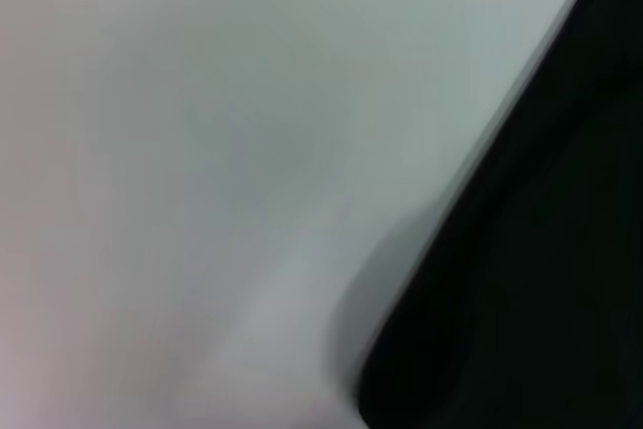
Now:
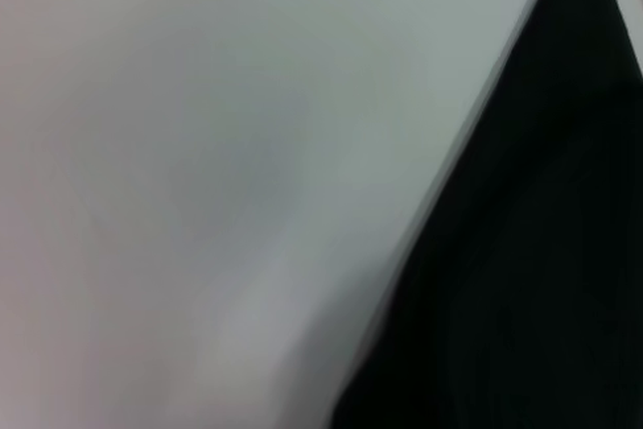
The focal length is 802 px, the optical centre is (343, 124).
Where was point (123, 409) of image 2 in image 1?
[191, 300]
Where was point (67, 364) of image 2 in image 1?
[144, 250]
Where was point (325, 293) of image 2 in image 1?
[380, 215]
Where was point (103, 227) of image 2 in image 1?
[183, 124]
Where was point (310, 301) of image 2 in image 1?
[367, 221]
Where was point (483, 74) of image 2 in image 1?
[547, 19]
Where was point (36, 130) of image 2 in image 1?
[128, 22]
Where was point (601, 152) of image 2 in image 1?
out of view
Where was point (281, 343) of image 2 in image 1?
[337, 258]
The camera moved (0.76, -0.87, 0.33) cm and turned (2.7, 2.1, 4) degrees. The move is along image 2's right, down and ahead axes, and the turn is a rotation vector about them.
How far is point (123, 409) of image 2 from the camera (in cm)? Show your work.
Same point in image 1: (191, 300)
Lens distortion: small
Without the rotation = (191, 300) rotated by (-2.7, -2.1, -4) degrees = (173, 353)
Parallax in y = 353 − 409 = -56 px
Pixels from centre = 353 − 124 = 229 px
Depth = (focal length × move down − pixels from centre × move ahead) ÷ parallax = (802 × (-0.87) − 229 × 0.33) ÷ (-56) = (-697.74 − 75.57) ÷ (-56) = -773.31 ÷ (-56) = 13.8 cm
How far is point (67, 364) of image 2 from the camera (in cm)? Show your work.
Same point in image 1: (144, 250)
Lens distortion: small
Without the rotation = (144, 250) rotated by (-2.7, -2.1, -4) degrees = (121, 305)
Parallax in y = 305 − 364 = -59 px
Pixels from centre = 305 − 124 = 181 px
Depth = (focal length × move down − pixels from centre × move ahead) ÷ parallax = (802 × (-0.87) − 181 × 0.33) ÷ (-59) = (-697.74 − 59.73) ÷ (-59) = -757.47 ÷ (-59) = 12.8 cm
